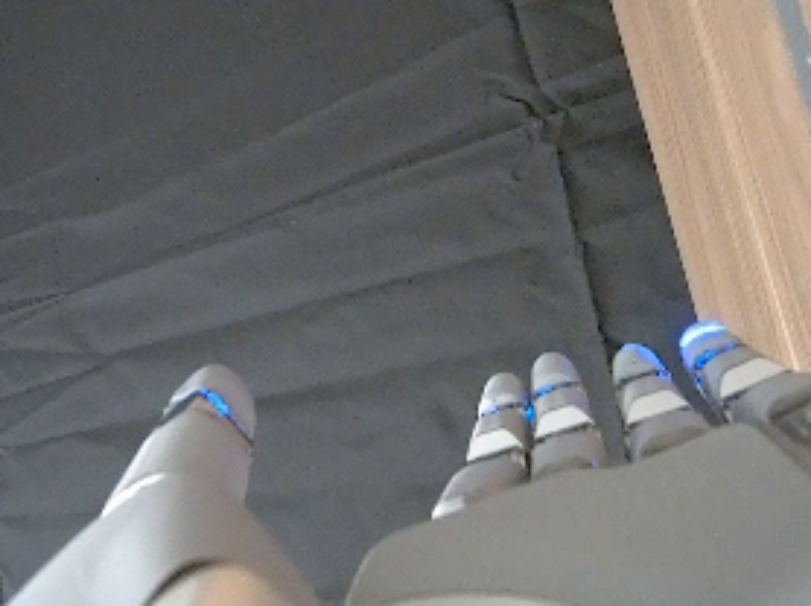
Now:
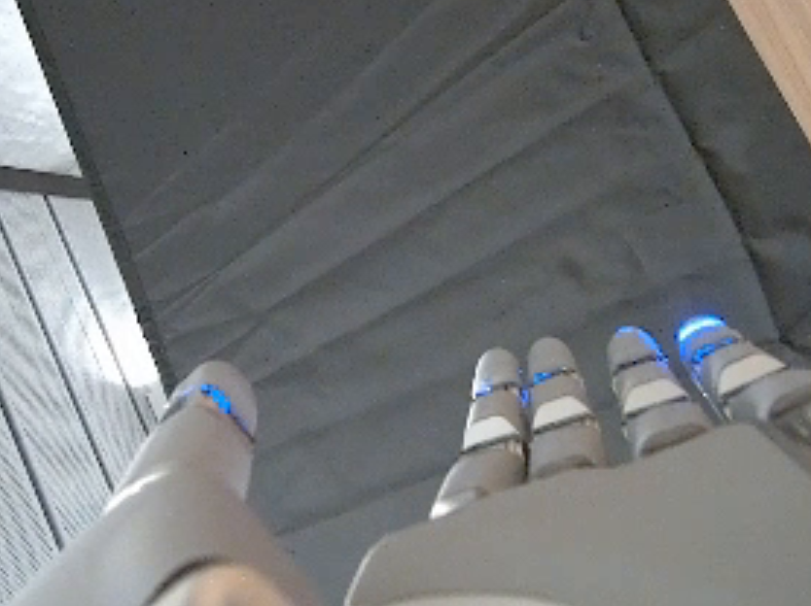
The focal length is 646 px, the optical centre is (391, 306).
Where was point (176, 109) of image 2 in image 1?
[73, 100]
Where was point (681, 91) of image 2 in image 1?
[601, 270]
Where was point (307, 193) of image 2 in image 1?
[188, 241]
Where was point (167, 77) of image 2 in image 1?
[73, 62]
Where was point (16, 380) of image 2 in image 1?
out of view
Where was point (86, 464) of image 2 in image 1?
out of view
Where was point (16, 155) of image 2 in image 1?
out of view
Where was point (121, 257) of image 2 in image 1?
out of view
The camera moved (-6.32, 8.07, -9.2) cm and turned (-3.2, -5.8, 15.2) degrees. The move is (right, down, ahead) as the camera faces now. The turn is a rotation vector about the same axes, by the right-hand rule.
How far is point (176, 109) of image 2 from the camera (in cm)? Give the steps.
In image 1: (73, 100)
Lens distortion: small, but non-square pixels can throw off triangulation
Depth ≈ 95.0 cm
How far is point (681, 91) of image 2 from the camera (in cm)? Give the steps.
In image 1: (601, 270)
Lens distortion: small, but non-square pixels can throw off triangulation
Depth ≈ 65.8 cm
